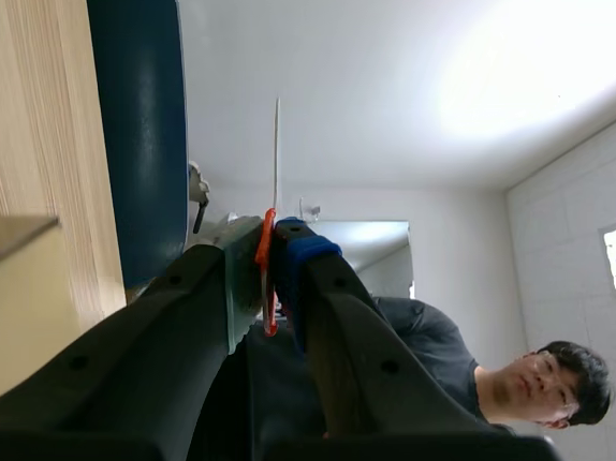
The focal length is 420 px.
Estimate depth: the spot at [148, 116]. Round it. 21 in
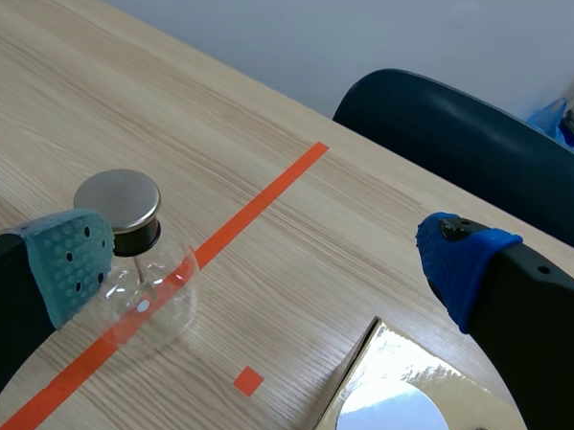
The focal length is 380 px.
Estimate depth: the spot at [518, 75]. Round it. 53 in
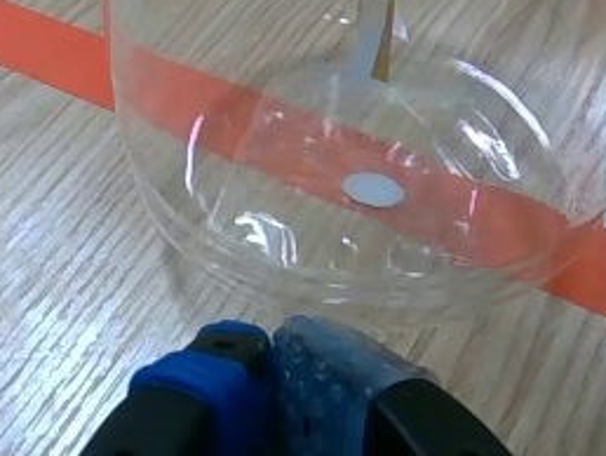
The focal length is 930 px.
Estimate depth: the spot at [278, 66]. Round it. 9 in
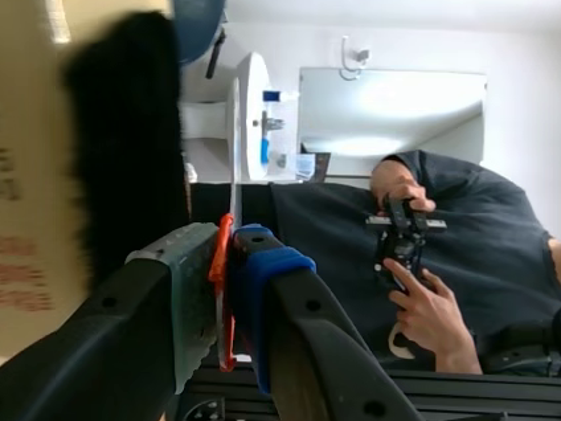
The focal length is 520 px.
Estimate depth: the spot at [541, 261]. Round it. 40 in
